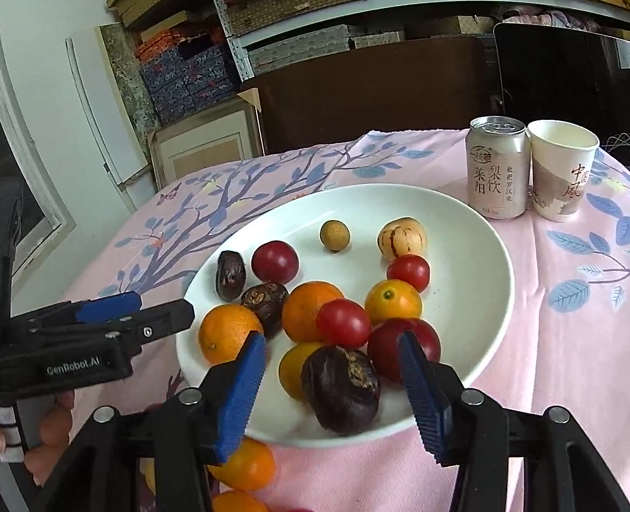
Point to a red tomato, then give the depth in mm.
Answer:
(344, 323), 160 mm

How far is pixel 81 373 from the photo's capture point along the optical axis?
0.096 m

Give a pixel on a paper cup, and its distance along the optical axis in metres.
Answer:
(562, 170), 0.191 metres

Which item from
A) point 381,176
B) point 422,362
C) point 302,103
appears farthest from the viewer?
point 302,103

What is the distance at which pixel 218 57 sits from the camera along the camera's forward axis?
1.069 metres

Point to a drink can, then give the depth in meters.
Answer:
[498, 167], 0.224 meters

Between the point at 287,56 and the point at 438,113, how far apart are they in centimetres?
58.7

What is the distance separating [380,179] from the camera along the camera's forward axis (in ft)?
1.220

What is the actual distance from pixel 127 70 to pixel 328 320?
164.9 cm

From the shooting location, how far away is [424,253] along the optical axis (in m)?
0.224

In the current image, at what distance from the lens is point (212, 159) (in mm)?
1196

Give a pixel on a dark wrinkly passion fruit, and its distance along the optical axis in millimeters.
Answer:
(341, 389), 128 millimeters

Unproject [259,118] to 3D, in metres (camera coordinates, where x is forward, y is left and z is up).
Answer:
(1.061, 0.211, 0.511)

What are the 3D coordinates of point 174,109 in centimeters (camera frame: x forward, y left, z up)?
(129.2, 70.3, 72.0)

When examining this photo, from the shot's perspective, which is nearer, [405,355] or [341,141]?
[405,355]

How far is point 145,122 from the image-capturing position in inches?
50.97

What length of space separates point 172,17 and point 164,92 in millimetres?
396

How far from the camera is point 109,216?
1.195 metres

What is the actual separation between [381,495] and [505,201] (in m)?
0.254

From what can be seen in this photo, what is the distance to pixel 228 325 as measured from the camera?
0.615 feet

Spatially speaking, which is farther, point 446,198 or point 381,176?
point 381,176
